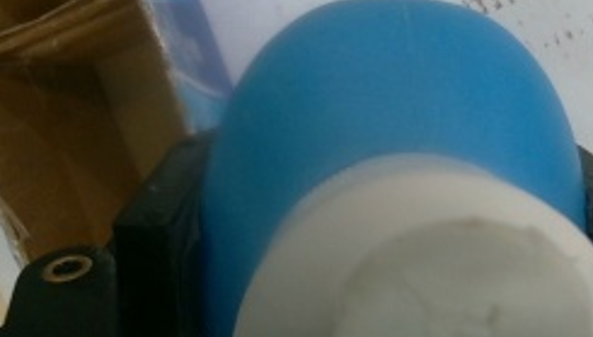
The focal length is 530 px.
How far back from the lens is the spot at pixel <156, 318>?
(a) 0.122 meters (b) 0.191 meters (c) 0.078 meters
c
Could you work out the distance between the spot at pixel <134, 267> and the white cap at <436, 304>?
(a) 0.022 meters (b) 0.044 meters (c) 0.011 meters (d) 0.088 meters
b
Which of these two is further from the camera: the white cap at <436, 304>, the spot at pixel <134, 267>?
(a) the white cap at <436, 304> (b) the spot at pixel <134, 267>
b
